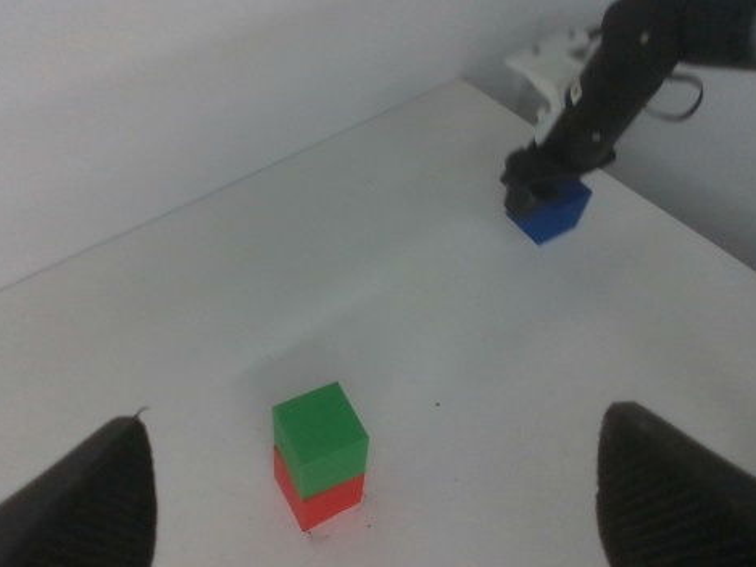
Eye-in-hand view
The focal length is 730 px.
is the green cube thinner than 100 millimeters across yes
